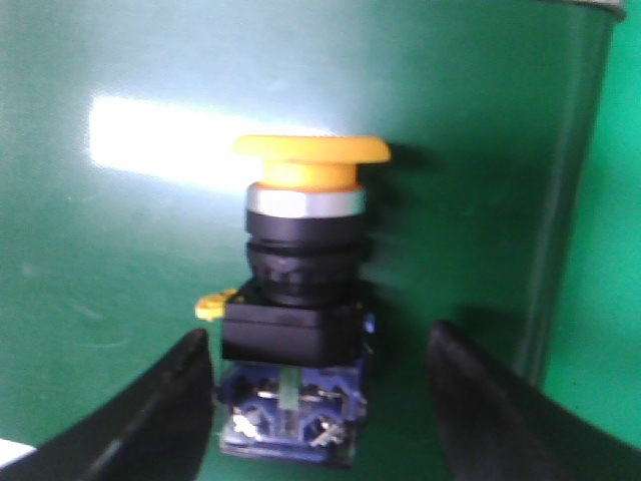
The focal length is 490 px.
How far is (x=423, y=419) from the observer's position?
0.14 m

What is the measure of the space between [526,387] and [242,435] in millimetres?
66

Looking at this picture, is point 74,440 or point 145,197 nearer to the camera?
point 74,440

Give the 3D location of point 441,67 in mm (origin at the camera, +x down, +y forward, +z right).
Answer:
(-43, 131, 33)

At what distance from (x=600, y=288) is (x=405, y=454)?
0.09 metres

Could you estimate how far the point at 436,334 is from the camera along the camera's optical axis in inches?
4.31

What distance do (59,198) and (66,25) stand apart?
0.165ft

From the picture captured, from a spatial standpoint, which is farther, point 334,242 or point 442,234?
point 442,234

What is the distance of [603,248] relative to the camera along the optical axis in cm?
17.2

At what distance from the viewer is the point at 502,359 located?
13.8cm

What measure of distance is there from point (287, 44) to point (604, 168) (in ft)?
0.38

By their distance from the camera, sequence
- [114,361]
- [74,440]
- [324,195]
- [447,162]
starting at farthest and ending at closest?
[114,361] → [447,162] → [324,195] → [74,440]

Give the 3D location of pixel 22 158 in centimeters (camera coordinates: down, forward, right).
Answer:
(-2.1, 15.0, -8.9)

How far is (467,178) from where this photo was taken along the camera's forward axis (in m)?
0.13

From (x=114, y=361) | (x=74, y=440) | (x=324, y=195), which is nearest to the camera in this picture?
(x=74, y=440)

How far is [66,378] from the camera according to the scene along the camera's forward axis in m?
0.16

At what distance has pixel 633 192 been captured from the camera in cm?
16.9

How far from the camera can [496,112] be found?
0.429ft

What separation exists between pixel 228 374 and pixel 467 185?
0.257 feet

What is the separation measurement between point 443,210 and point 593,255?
73mm

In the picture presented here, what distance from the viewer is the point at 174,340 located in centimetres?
15.0

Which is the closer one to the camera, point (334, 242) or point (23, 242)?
point (334, 242)

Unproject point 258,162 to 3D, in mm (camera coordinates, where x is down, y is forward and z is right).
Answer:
(-19, 140, -17)
